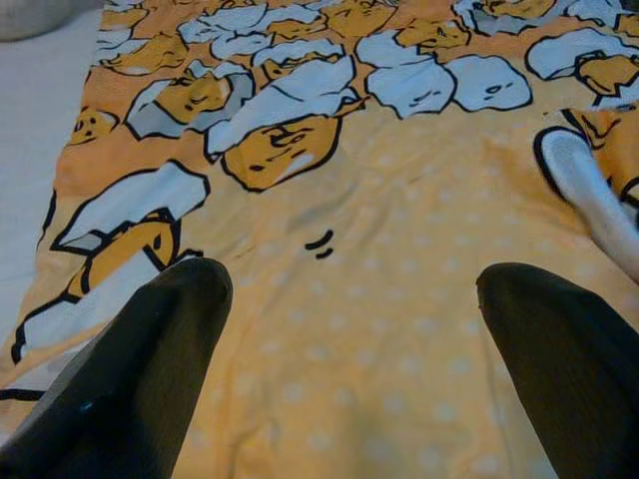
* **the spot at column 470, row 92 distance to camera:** 44.5 cm
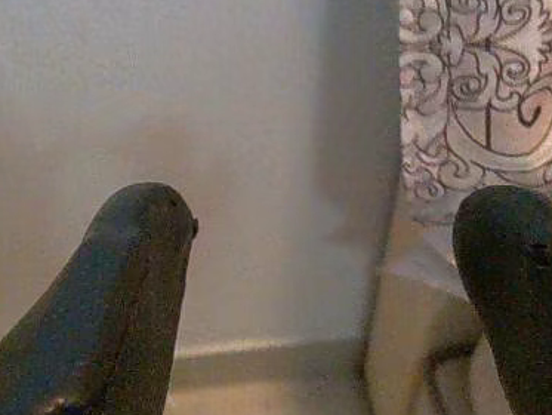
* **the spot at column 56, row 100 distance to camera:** 53.1 cm
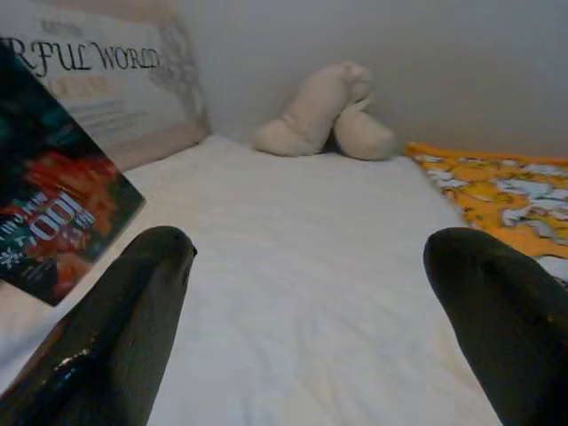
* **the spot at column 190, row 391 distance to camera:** 30.3 cm
